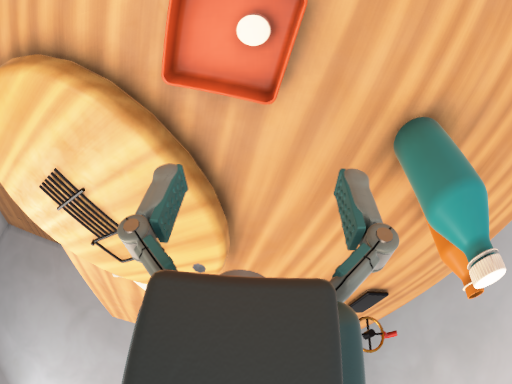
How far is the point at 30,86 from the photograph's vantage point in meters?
0.20

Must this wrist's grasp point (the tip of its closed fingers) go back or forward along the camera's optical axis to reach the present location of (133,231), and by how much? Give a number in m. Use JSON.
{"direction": "back", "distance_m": 0.033}

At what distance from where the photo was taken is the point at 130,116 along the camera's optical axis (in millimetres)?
243

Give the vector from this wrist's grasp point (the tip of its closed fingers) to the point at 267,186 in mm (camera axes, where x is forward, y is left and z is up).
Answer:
(230, -13, 0)

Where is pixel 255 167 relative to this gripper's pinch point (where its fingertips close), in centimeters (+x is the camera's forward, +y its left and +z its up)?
(20.8, 0.3, 2.4)

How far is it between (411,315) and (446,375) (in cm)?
42.0

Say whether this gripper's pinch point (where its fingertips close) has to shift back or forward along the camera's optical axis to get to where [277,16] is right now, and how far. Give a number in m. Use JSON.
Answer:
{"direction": "forward", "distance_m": 0.078}

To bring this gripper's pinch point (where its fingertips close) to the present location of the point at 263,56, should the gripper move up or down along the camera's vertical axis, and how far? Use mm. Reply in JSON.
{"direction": "up", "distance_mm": 121}

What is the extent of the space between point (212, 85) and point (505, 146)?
0.41 m

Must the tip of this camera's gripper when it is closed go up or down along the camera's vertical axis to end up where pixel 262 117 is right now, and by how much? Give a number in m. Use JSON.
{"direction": "up", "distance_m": 0.074}

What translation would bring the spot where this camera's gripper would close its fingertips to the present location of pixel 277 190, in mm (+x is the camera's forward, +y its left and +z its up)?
(234, -27, -5)

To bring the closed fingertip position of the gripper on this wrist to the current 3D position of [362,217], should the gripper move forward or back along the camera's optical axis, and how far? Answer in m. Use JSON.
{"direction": "back", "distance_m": 0.028}

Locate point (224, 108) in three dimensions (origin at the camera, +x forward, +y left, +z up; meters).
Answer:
(0.272, 0.034, 0.090)

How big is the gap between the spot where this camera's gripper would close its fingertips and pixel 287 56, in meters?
0.14

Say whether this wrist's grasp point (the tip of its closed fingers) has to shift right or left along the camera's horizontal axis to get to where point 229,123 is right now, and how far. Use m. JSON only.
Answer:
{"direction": "left", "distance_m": 0.032}

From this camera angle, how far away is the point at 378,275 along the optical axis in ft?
1.71

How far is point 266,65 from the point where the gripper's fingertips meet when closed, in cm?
16.1

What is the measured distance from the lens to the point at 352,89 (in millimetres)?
245

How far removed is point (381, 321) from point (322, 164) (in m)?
1.52

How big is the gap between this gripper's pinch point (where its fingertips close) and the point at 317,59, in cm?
17.1
